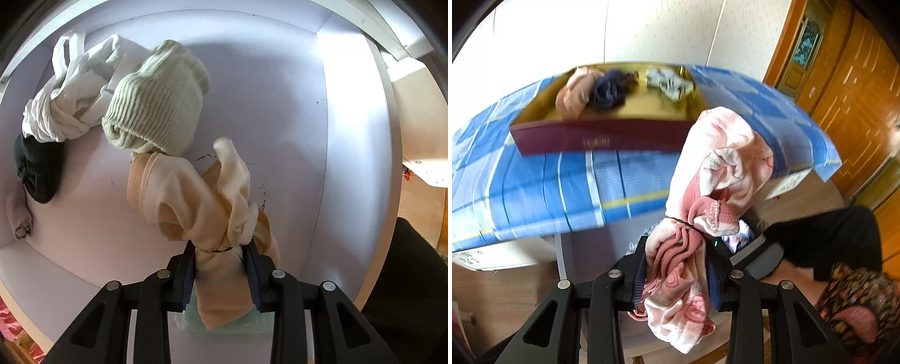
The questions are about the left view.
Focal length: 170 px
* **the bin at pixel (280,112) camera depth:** 13.8 cm
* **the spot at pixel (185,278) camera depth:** 7.6 cm
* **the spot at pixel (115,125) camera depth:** 9.7 cm
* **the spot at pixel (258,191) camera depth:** 14.1 cm
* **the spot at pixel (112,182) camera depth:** 13.6 cm
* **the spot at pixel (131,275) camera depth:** 14.5 cm
